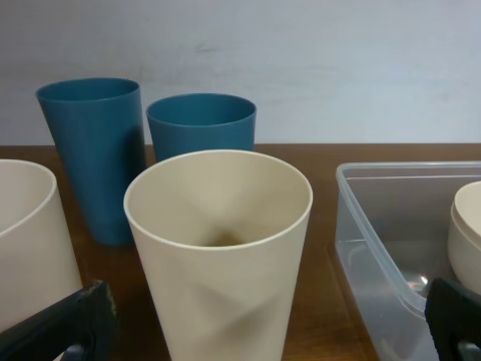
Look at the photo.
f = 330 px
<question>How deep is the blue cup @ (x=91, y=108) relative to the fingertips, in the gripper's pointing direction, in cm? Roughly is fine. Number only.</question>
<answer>21</answer>
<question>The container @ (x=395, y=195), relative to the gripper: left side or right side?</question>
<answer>right</answer>
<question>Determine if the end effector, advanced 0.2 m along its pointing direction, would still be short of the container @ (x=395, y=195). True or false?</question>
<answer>true</answer>
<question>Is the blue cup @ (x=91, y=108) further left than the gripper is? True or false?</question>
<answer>true</answer>
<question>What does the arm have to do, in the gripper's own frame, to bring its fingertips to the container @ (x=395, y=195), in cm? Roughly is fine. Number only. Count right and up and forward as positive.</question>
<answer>[13, -10, 24]</answer>
